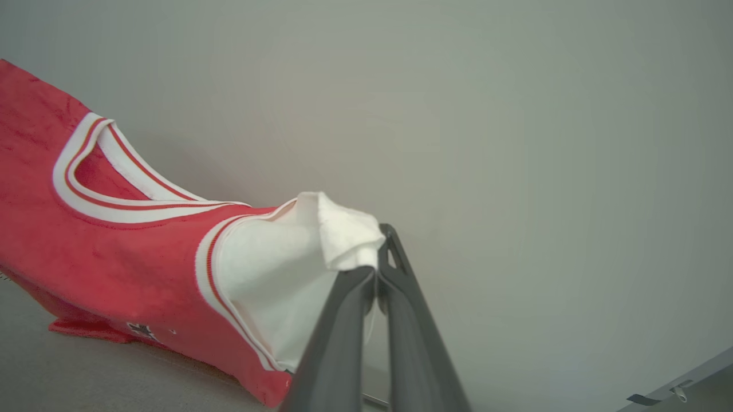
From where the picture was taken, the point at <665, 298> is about 30.3 cm away.
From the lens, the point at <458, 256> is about 33.1 cm away.
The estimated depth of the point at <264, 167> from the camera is 32.3 cm.
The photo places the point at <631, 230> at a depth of 27.0 cm.
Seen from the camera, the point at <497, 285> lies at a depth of 34.2 cm.
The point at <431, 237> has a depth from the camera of 32.5 cm.
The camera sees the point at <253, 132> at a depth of 30.3 cm.
